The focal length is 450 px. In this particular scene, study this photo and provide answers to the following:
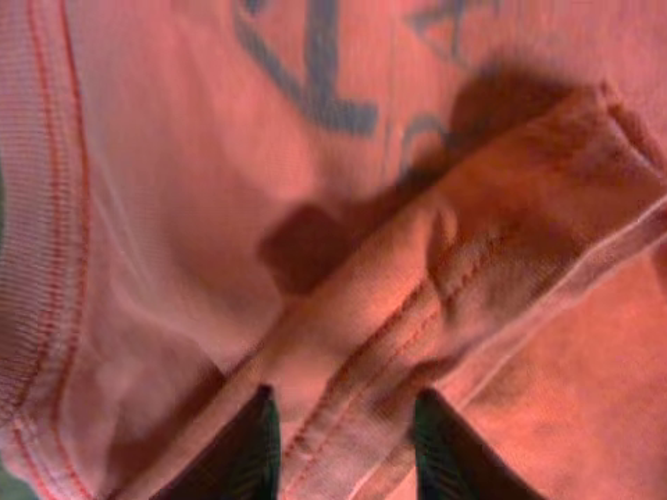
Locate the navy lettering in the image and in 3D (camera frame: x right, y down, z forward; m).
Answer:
(323,70), at (-0.002, -0.038, 0.096)

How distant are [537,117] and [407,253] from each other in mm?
40

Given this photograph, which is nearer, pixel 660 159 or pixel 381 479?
pixel 660 159

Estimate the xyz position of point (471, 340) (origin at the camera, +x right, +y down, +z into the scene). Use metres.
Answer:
(0.030, 0.020, 0.098)

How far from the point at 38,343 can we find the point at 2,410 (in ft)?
0.056

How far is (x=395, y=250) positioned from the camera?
9.9 cm

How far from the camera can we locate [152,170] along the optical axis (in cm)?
10.5

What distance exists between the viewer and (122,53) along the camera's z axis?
0.325ft

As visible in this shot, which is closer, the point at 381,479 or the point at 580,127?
the point at 580,127

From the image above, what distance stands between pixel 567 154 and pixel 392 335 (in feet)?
0.176

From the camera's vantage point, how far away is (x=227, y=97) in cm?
10.0

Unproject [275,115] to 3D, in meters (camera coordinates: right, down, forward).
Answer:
(-0.013, -0.030, 0.100)

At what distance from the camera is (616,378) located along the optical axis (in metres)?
0.108

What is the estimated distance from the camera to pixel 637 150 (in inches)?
3.57

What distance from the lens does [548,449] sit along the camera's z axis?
113 mm

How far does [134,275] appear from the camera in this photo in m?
0.110
